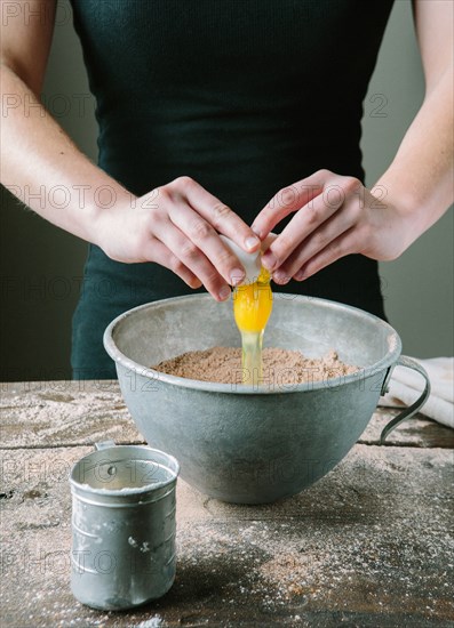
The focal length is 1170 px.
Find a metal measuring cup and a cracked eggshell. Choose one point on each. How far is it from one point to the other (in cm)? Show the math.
Metal measuring cup: pixel (122, 525), depth ≈ 88.1 cm
Cracked eggshell: pixel (245, 260), depth ≈ 103.3 cm
Offset in the image plane ≈ 22.8 cm
Depth offset = 103.3 - 88.1 = 15.2 cm
Straight-line distance = √(offset in the image plane² + depth offset²) = √(22.8² + 15.2²) = 27.4 cm
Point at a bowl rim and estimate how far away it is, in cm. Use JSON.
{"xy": [252, 388], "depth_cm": 93.4}
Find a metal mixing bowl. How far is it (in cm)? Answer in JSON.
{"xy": [253, 417], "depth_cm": 94.7}
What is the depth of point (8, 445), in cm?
114.7
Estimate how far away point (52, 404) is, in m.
1.249
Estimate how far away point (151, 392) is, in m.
0.975
